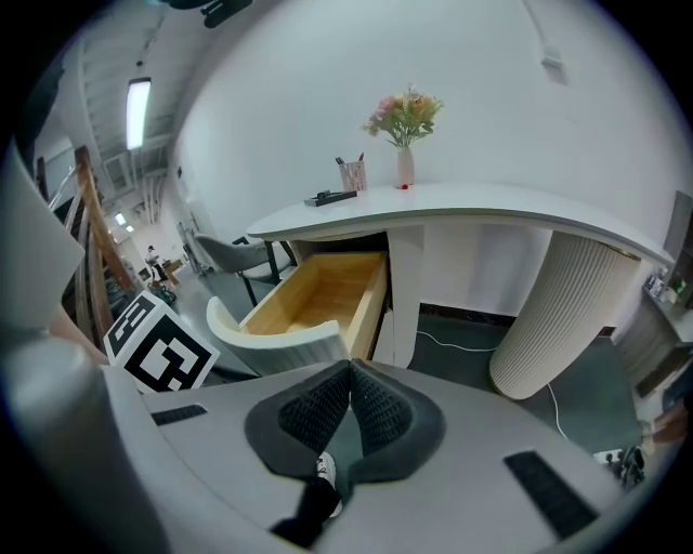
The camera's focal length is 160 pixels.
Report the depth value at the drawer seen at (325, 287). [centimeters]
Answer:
Depth: 50.0cm.
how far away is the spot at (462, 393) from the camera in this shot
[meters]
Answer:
Roughly 0.057m.
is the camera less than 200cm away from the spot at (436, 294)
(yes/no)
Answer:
yes
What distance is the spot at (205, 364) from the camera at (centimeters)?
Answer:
Maybe 10.1cm.
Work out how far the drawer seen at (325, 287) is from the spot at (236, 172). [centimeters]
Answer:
Just about 144.4cm.
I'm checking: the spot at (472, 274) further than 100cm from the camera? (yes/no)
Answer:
no
